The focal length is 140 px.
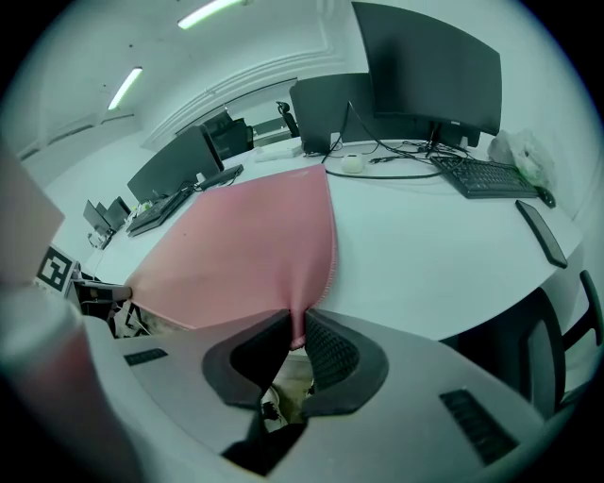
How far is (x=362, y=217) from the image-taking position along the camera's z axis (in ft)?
0.622

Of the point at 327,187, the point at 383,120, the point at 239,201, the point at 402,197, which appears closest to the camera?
the point at 402,197

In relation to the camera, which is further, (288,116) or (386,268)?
(288,116)

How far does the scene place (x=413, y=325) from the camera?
0.298 feet

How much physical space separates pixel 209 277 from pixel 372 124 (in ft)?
2.030

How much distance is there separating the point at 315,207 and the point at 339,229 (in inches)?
2.41

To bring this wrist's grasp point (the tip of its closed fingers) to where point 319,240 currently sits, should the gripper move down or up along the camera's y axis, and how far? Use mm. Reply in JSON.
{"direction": "up", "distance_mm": 52}

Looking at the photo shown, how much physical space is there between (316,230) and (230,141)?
1327mm

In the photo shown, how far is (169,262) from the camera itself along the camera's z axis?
20.9 cm

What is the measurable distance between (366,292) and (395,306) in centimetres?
2.9

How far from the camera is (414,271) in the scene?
0.398ft

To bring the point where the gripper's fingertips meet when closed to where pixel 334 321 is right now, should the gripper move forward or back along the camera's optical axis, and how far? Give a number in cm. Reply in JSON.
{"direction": "back", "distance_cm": 2.4}

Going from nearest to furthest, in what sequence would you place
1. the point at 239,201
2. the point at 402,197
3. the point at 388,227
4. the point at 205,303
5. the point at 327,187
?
the point at 205,303, the point at 388,227, the point at 402,197, the point at 327,187, the point at 239,201

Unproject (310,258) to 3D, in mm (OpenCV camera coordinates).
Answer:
(10, 22, 154)

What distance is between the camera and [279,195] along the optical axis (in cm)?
26.6

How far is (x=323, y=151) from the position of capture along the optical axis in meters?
0.423

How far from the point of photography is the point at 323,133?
1.415ft

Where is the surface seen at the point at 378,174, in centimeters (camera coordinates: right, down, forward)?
(16.6, -13.6, 26.5)

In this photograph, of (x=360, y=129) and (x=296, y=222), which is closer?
(x=296, y=222)

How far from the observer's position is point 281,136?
2.552 meters

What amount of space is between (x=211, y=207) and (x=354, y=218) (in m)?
0.330

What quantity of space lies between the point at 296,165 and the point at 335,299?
0.402m

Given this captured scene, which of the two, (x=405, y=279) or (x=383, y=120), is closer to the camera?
(x=405, y=279)

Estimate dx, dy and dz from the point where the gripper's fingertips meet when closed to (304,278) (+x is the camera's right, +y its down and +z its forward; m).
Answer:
(0.011, -0.012, 0.036)

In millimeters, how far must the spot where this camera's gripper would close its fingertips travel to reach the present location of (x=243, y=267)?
86

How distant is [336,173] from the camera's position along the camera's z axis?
296mm

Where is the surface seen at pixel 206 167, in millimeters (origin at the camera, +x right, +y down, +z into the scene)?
(-426, -323, 535)
